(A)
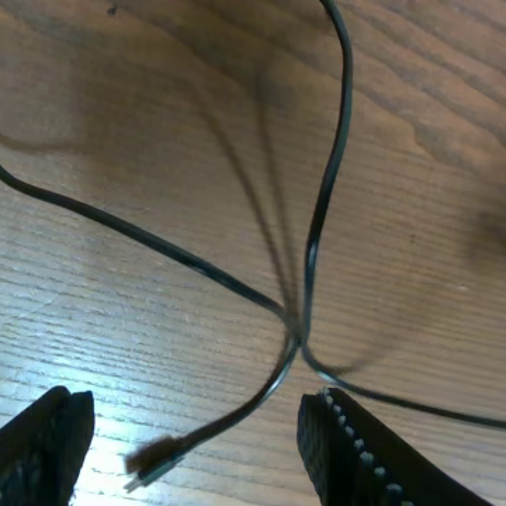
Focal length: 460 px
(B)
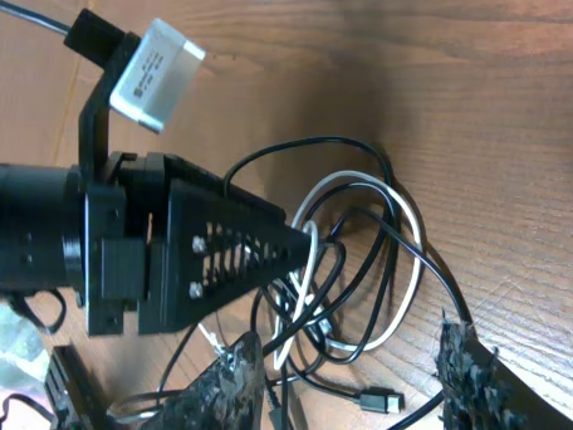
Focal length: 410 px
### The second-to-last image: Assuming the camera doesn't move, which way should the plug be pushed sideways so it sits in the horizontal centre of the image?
right

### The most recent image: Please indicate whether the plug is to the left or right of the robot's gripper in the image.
right

